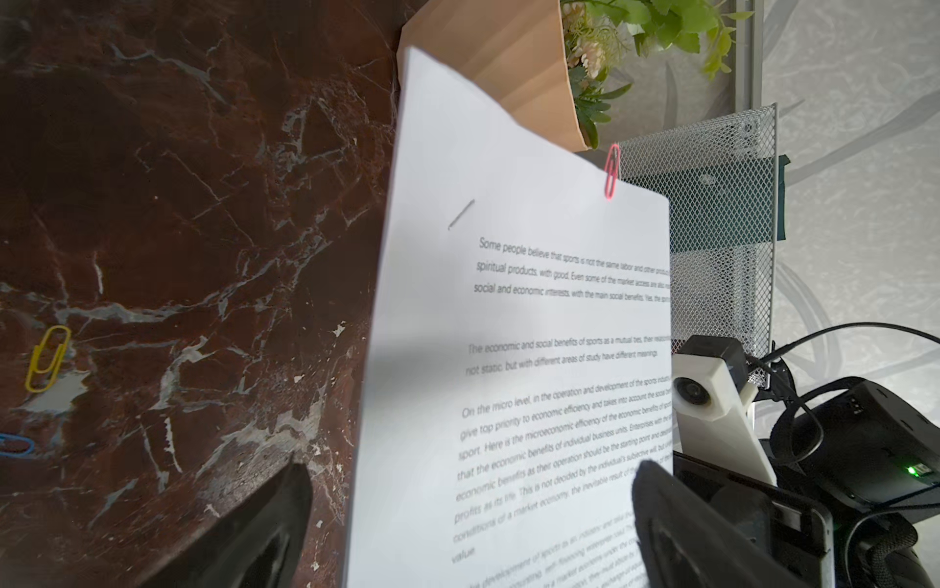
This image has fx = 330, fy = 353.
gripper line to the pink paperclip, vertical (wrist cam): up by 6 cm
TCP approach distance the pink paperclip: 10 cm
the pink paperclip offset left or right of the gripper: right by 7 cm
